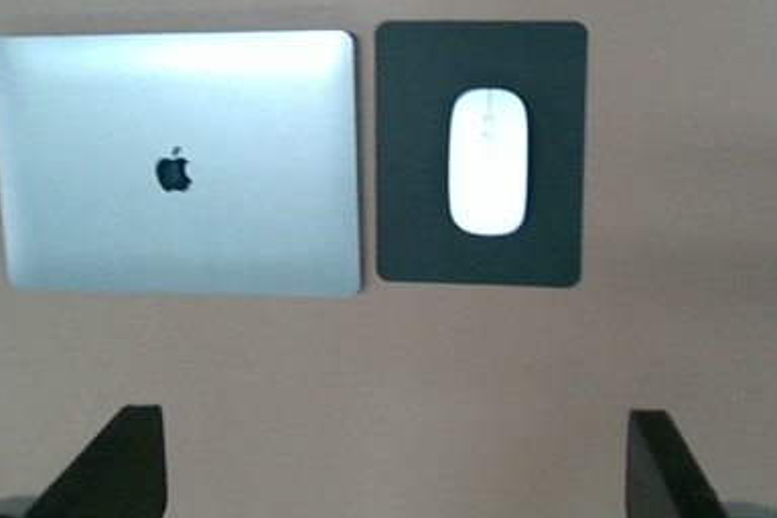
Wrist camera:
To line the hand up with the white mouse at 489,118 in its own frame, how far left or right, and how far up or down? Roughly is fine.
right: 0.04 m / up: 0.05 m

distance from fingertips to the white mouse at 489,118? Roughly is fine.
0.45 m

